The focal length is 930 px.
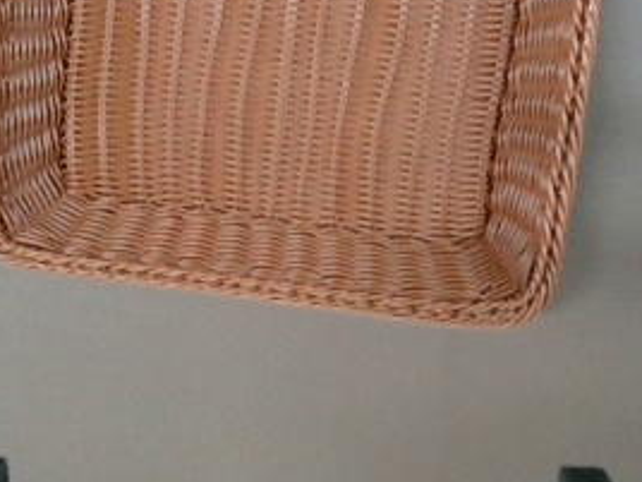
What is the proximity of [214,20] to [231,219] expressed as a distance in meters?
0.12

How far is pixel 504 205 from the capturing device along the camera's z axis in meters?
0.57

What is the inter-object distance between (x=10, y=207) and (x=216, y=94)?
0.14m

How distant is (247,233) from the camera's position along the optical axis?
0.58m

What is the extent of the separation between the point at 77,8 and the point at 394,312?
269mm

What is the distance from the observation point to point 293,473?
0.63 meters

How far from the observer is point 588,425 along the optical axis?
0.61 m

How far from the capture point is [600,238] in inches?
22.96

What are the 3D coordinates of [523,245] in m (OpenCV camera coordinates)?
(0.121, 0.002, 0.552)

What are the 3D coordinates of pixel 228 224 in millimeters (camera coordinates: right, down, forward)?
(-58, -12, 590)

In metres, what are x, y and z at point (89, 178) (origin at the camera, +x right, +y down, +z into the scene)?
(-0.147, -0.041, 0.595)

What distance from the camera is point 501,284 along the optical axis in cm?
55.3

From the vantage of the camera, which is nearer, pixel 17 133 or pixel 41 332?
pixel 17 133

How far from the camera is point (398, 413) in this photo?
0.61m

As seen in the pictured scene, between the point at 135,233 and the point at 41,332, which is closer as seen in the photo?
the point at 135,233

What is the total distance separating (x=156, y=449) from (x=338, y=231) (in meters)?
0.19

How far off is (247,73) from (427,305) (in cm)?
18.0

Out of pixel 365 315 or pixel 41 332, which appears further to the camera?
pixel 41 332

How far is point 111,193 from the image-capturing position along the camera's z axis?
23.47 inches

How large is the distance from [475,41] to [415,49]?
3.7 centimetres

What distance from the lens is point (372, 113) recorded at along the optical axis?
575mm
